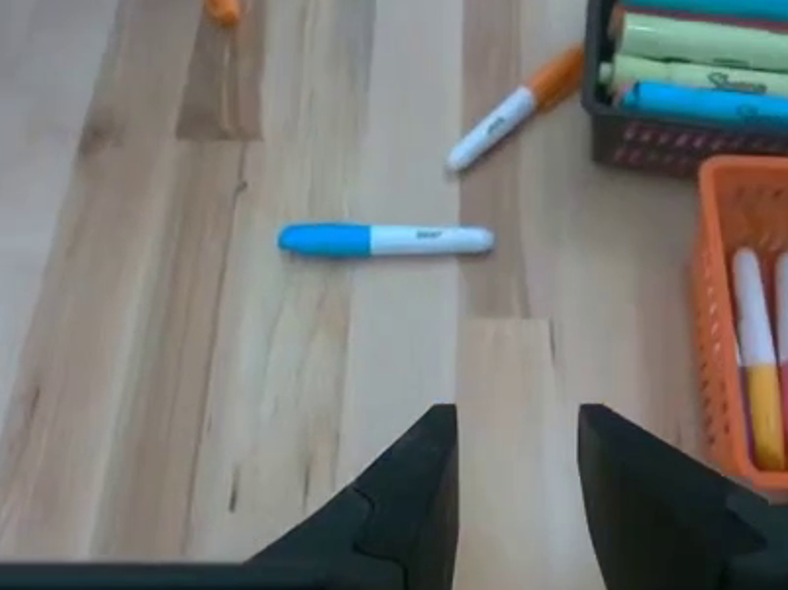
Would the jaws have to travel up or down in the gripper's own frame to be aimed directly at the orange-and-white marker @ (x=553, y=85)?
Up.

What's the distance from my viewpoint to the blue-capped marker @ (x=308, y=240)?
About 26.0 cm.

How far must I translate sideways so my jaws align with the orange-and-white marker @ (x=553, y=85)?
Right 3.3 cm.

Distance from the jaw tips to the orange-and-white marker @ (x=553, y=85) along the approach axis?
About 21.5 cm.

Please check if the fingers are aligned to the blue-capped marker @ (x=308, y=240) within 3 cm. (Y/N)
N.

